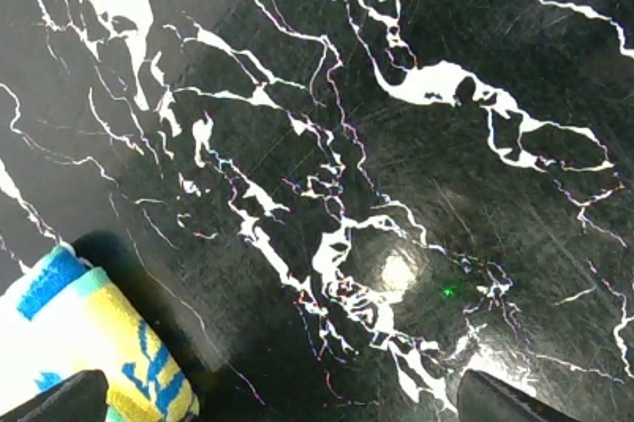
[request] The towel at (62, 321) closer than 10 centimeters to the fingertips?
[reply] No.
